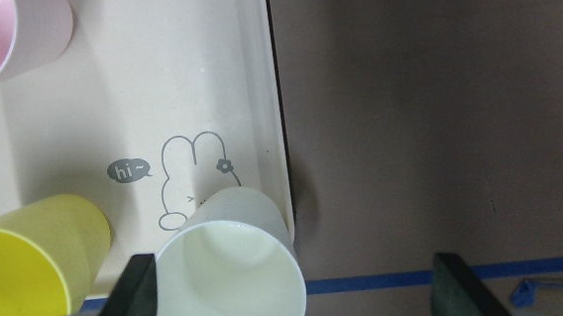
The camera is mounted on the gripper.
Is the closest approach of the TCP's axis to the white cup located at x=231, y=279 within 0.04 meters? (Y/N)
N
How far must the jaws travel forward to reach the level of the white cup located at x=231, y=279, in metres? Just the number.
0.125
